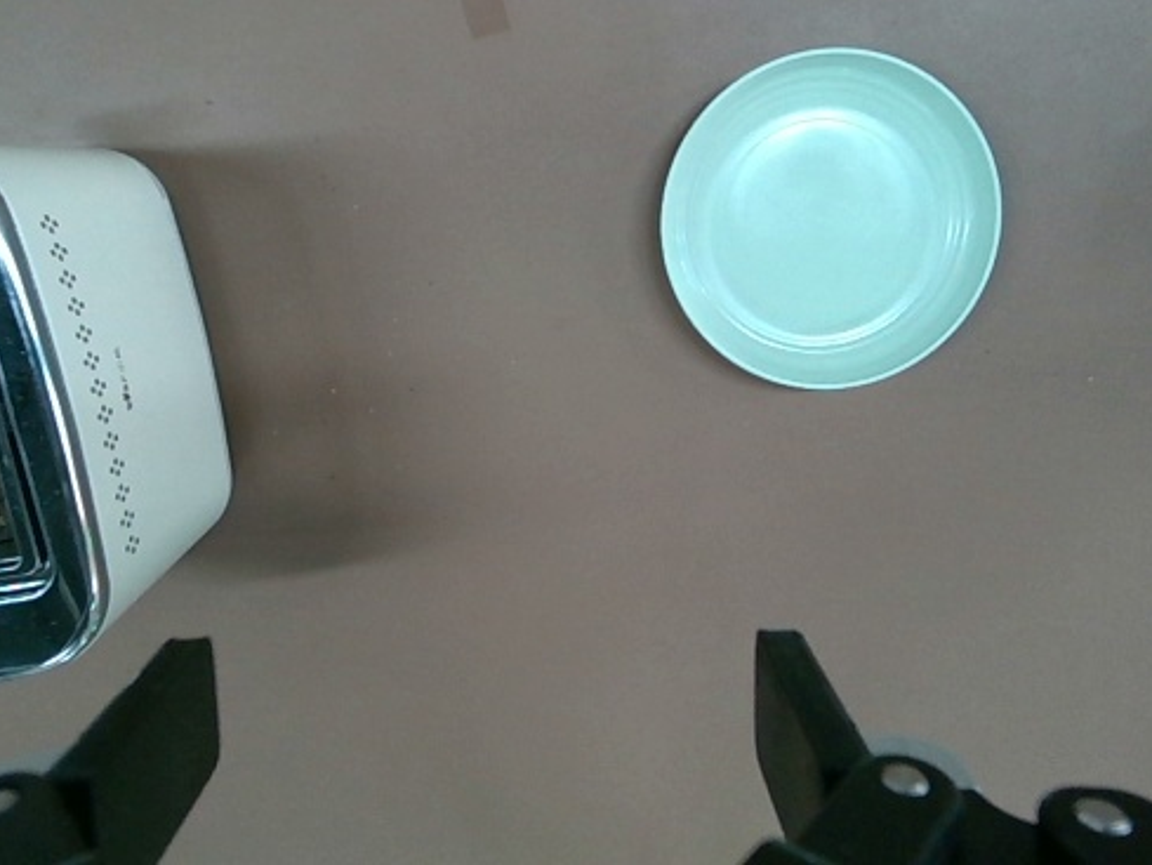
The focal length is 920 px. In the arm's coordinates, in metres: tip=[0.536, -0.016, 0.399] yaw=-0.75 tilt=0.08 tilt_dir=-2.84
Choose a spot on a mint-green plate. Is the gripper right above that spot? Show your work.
Mint-green plate: at (832, 203)
Going straight down, the gripper lands at: (559, 306)
Error right in the image ≈ 0.165 m
Error up in the image ≈ 0.061 m
Image right, in the arm's axes = (cos(yaw), sin(yaw)) = (cos(-0.75), sin(-0.75)) = (0.732, -0.682)
Image up, in the arm's axes = (-sin(yaw), cos(yaw)) = (0.682, 0.732)
Move = error right × image right + error up × image up = 0.165 × (0.732, -0.682) + 0.061 × (0.682, 0.732) = (0.162, -0.068) m
Target = tip + move = (0.536, -0.016) + (0.162, -0.068) = (0.698, -0.084) m
Length of the move = √(0.162² + (-0.068)²) = 0.176 m
Lined up (within 0.02 m)? 0.176 ≥ 0.02, so no
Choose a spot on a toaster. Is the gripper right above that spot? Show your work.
Toaster: at (10, 441)
Going straight down, the gripper lands at: (559, 306)
Error right in the image ≈ -0.236 m
Error up in the image ≈ -0.028 m
Image right, in the arm's axes = (cos(yaw), sin(yaw)) = (cos(-0.75), sin(-0.75)) = (0.732, -0.682)
Image up, in the arm's axes = (-sin(yaw), cos(yaw)) = (0.682, 0.732)
Move = error right × image right + error up × image up = -0.236 × (0.732, -0.682) + (-0.028) × (0.682, 0.732) = (-0.192, 0.140) m
Target = tip + move = (0.536, -0.016) + (-0.192, 0.140) = (0.344, 0.124) m
Length of the move = √((-0.192)² + 0.140²) = 0.238 m
Lined up (within 0.02 m)? 0.238 ≥ 0.02, so no
